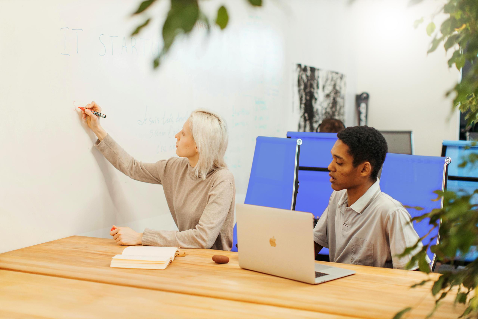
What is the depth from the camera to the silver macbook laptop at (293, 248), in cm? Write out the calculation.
Edges: (238, 254), (354, 271)
Physical span parallel to the image plane: about 38.2 cm
Apparent span = sqrt((354 - 238)^2 + (271 - 254)^2) = 117 px
Focal length: about 390 px
Depth = focal length * physical span / apparent span = 390 * 38.2 / 117 = 127.3 cm
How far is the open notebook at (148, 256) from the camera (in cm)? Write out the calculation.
Edges: (112, 257), (173, 259)
Physical span parallel to the image plane: about 21.6 cm
Apparent span = sqrt((173 - 112)^2 + (259 - 257)^2) = 61 px
Depth = focal length * physical span / apparent span = 390 * 21.6 / 61 = 138.1 cm
